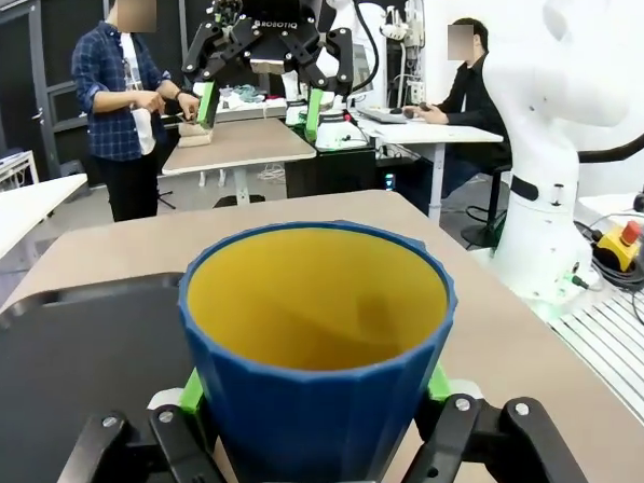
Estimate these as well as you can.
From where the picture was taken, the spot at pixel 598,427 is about 0.20 m away.
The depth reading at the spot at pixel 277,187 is 3.14 m.
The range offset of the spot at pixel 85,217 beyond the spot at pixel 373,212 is 2.68 m.
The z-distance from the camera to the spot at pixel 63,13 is 3.26 m.
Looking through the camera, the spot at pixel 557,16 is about 0.43 m away.
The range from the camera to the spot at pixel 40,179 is 3.99 m.
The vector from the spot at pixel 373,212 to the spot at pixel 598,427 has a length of 0.44 m.
